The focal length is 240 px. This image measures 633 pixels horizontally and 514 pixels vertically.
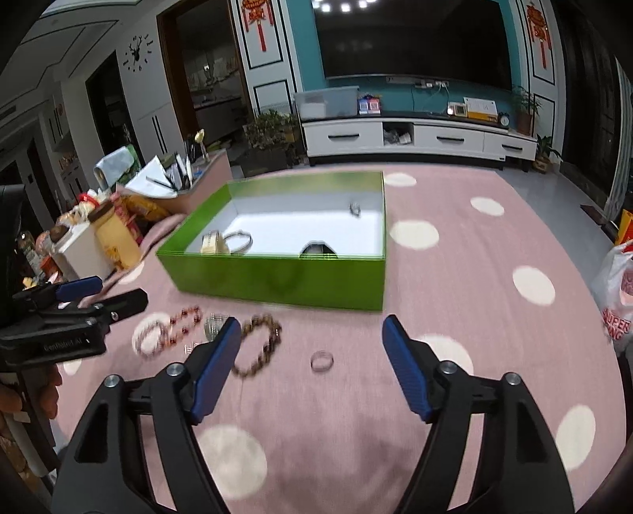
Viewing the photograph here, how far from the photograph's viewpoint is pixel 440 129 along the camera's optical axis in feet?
4.784

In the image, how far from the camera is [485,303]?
0.218 metres

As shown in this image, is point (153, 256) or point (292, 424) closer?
point (292, 424)

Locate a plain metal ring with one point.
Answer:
(321, 361)

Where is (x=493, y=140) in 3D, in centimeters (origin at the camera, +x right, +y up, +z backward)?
(143.1, 92.5, -136.8)

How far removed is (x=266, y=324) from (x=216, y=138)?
346.9 cm

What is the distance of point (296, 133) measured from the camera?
187.6cm

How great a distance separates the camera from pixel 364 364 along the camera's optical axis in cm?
20.0

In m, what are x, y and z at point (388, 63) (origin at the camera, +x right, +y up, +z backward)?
(0.602, 1.541, -1.411)

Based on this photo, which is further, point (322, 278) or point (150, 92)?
point (150, 92)

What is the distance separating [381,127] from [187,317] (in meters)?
1.785

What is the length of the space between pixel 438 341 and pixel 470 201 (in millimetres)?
314

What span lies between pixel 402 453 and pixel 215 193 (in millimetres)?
433

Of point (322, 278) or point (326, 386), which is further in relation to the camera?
point (322, 278)

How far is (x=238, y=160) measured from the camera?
5.738 ft

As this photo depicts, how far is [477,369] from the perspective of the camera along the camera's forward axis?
16.7 cm

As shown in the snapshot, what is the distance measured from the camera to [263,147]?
1849 millimetres

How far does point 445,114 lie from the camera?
1535 millimetres
